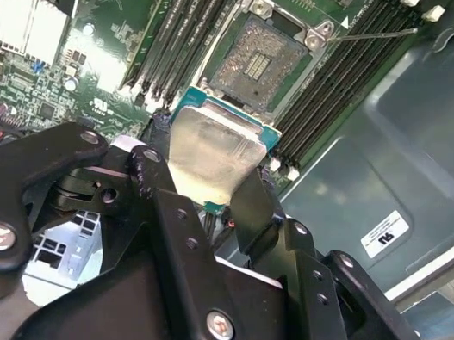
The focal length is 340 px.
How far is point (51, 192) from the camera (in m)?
0.097
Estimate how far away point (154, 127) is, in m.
0.136
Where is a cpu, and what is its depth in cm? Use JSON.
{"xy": [212, 151], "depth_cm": 14.5}
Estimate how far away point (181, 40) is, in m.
0.247
